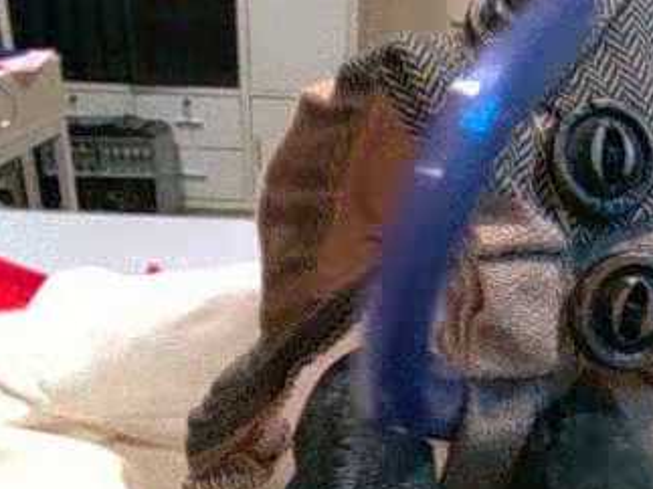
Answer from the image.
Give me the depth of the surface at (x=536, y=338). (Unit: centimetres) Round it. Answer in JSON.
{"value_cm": 7}
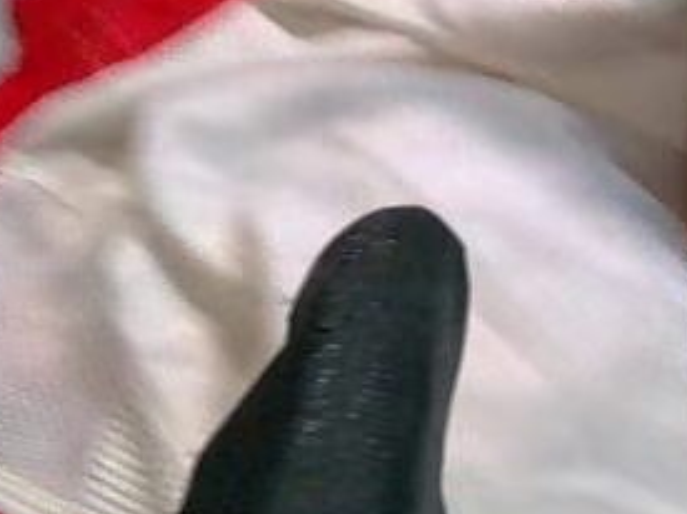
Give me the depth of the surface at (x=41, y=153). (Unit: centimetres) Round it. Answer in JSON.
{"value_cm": 30}
